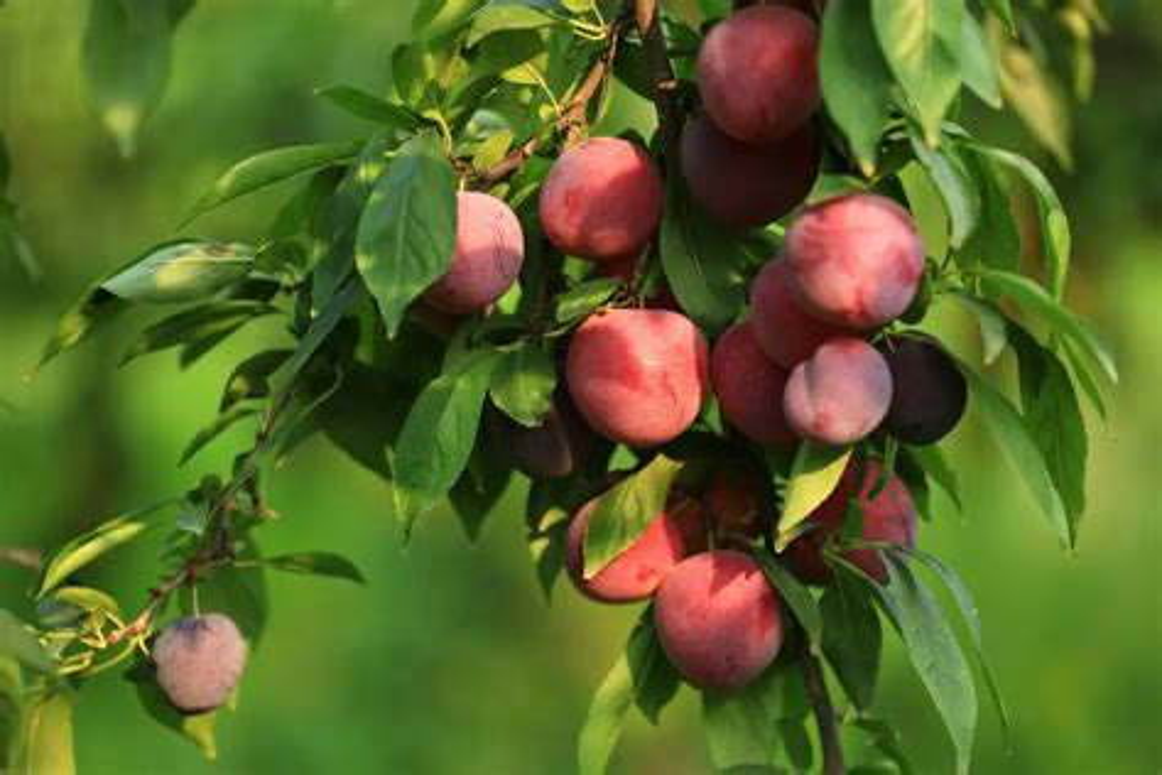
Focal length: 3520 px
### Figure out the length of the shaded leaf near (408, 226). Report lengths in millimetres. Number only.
69

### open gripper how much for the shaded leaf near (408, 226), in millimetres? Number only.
31

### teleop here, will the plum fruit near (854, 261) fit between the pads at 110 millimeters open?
Yes

